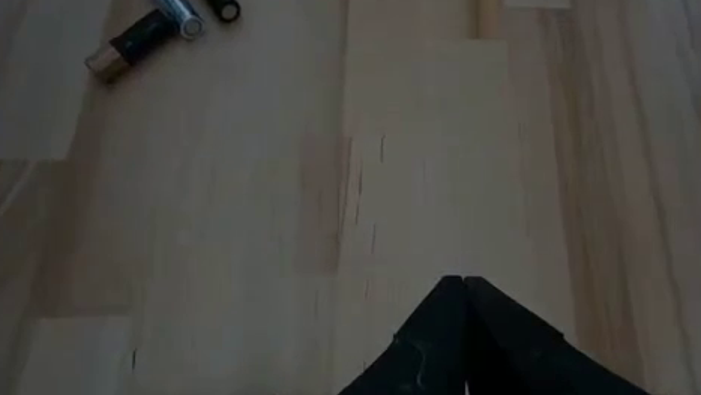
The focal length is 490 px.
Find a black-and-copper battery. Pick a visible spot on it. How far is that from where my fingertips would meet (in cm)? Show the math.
Where the fingertips would meet: at (461, 299), depth ≈ 10.9 cm
Black-and-copper battery: at (152, 30), depth ≈ 26.2 cm
Forward = object depth - fingertip depth = 26.2 - 10.9 = 15.3 cm
Right of the fingertips ≈ -15.2 cm
Down from the fingertips ≈ -11.9 cm
Straight-line distance = √(forward² + right² + down²) = √(15.3² + (-15.2)² + (-11.9)²) = 24.6 cm
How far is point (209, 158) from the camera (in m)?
0.25
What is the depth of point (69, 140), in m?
0.25
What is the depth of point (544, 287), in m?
0.23
